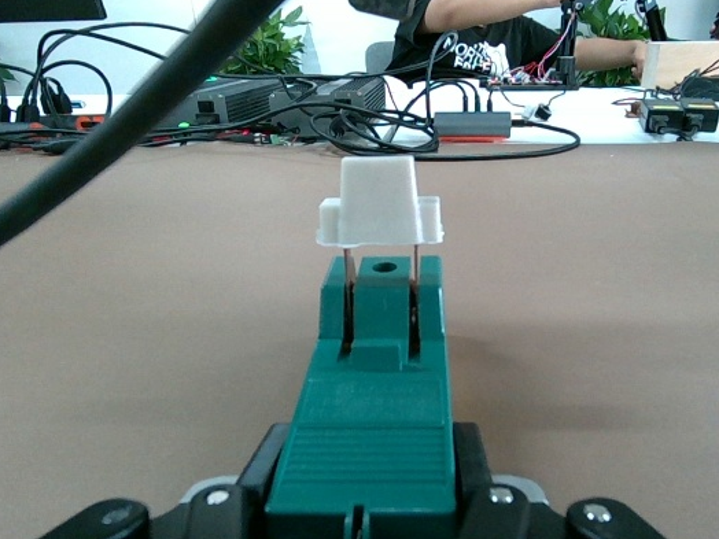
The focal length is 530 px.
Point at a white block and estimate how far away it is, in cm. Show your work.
Position in the image: (379, 202)
Edge pixels: (322, 203), (438, 199)
Span in pixels = sqrt((438 - 322)^2 + (203 - 199)^2) = 116 px
Actual span: about 3.8 cm
Distance from the camera = focal length * actual span / span in pixels = 530 * 3.8 / 116 = 17.4 cm
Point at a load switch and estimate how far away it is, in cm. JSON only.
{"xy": [371, 394], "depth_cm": 15.1}
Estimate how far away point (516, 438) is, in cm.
18.0
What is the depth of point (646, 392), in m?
0.20
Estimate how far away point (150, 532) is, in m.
0.11
